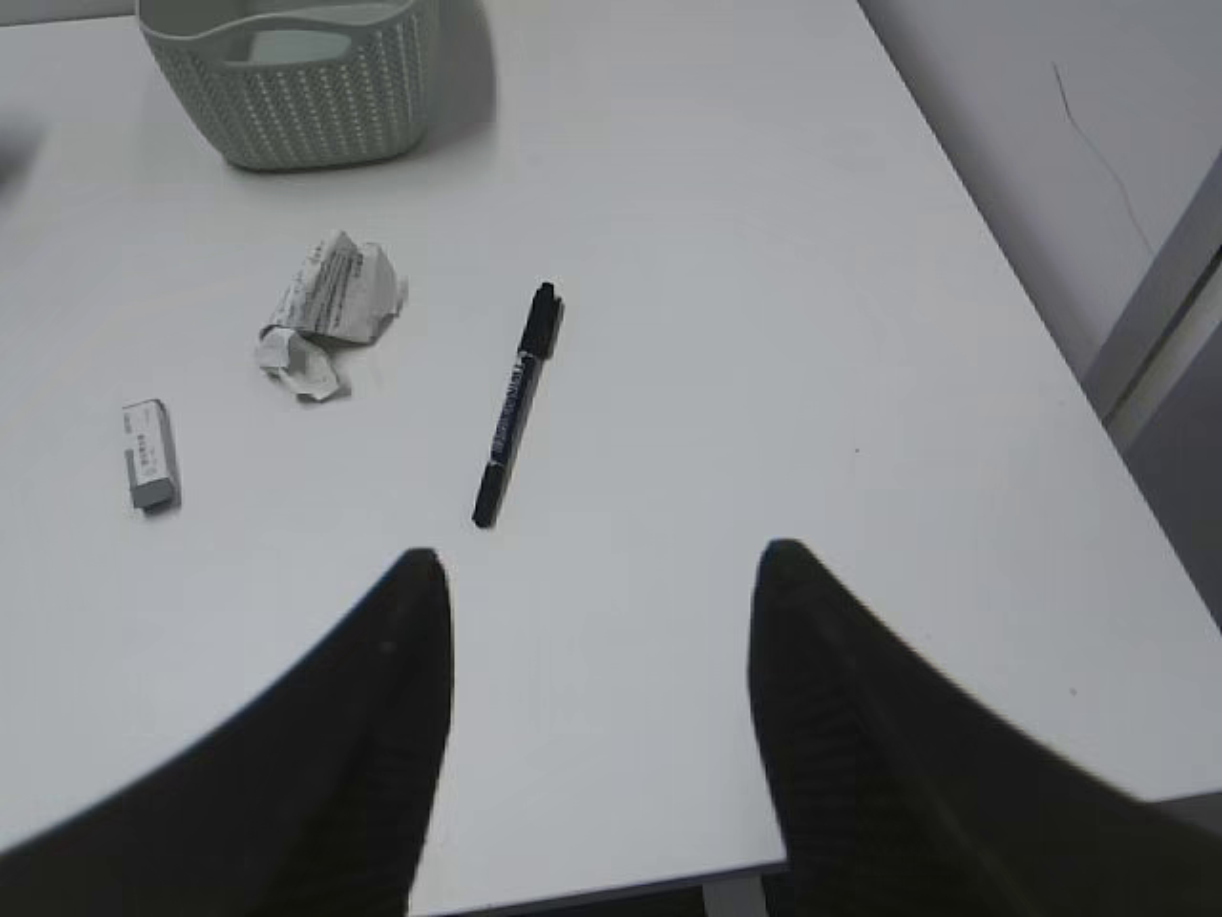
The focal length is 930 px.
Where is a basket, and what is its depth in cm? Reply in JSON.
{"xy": [302, 85], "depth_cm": 47.2}
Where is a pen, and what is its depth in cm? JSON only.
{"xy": [545, 310], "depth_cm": 44.4}
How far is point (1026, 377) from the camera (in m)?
0.428
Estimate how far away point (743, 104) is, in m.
0.558
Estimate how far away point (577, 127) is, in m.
0.548
